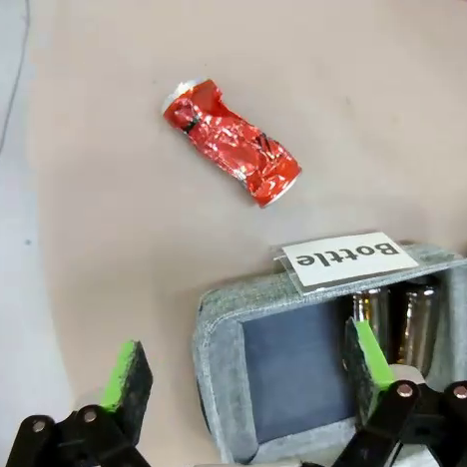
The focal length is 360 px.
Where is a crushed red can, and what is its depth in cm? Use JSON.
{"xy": [235, 145], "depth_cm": 29.6}
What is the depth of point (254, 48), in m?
0.32
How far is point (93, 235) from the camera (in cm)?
32.4
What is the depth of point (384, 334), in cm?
33.6
